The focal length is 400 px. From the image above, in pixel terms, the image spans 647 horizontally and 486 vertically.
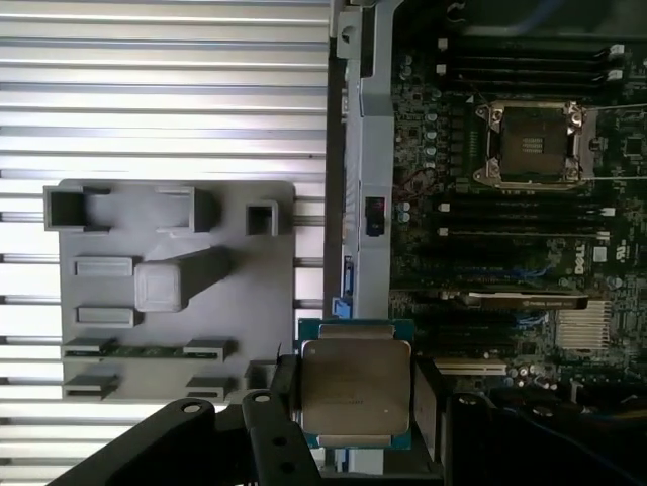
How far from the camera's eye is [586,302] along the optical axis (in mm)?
293

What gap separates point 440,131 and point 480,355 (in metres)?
0.203

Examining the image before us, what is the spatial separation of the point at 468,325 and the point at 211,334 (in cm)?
23.7

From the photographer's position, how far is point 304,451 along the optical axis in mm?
86

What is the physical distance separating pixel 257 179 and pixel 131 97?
138 millimetres

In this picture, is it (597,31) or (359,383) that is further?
(597,31)

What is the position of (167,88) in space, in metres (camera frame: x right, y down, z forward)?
(-0.144, -0.146, 0.365)

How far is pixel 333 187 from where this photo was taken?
354 millimetres

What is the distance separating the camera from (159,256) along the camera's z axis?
1.209 feet

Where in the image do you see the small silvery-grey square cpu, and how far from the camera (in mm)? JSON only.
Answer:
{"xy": [355, 387], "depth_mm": 156}

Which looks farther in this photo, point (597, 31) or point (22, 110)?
point (22, 110)

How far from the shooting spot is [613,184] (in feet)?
1.164

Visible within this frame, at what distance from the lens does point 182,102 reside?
0.365m

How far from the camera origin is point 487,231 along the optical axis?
0.351 metres

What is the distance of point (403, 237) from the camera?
1.165ft

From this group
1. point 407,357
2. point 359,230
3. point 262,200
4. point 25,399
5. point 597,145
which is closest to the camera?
point 407,357

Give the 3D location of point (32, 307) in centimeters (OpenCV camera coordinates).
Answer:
(-28.0, 5.7, 38.0)

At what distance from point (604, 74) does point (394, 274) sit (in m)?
0.248
